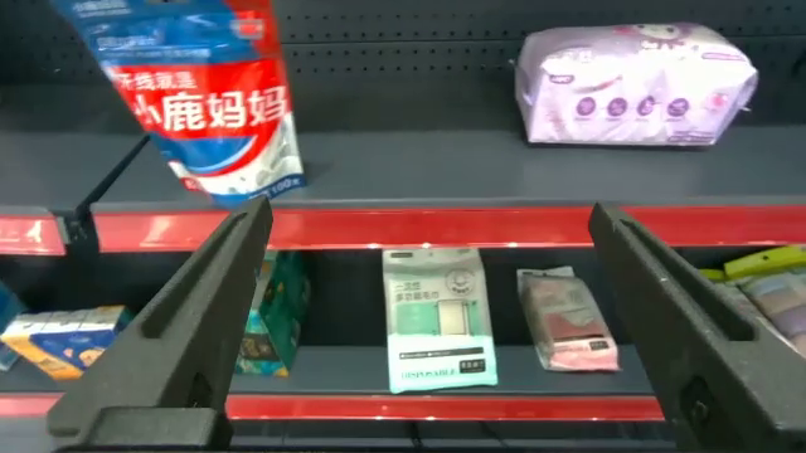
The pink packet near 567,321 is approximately 5.0 inches in width.
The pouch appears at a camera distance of 13.8 inches.
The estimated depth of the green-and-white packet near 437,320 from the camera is 28.2 inches.
